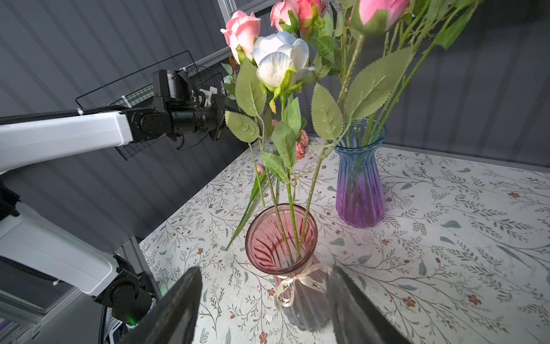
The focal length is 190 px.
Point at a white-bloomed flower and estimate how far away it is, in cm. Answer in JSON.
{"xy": [279, 53], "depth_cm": 21.9}
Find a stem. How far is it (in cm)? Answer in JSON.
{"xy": [358, 46], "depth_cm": 17.7}
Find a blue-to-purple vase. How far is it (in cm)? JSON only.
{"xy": [359, 195], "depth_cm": 39.4}
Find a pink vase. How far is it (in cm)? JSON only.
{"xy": [308, 313], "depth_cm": 29.4}
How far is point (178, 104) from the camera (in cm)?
42.4
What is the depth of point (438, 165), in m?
0.505
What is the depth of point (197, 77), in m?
0.716
